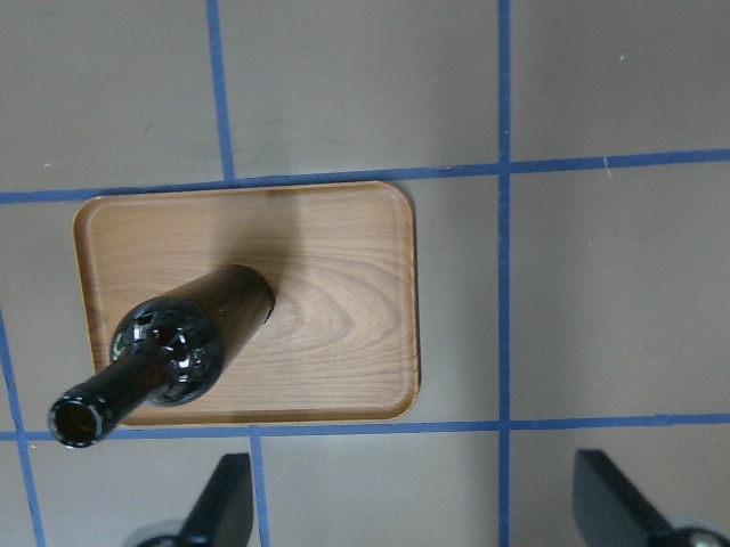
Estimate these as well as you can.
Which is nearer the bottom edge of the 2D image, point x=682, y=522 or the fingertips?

Point x=682, y=522

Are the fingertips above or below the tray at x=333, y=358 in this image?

Below

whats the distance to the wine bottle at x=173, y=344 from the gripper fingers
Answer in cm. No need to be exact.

Roughly 21 cm

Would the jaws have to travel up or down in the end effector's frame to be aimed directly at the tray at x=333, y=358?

Down

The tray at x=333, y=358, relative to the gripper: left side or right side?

Left

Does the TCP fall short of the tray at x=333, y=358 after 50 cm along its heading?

No

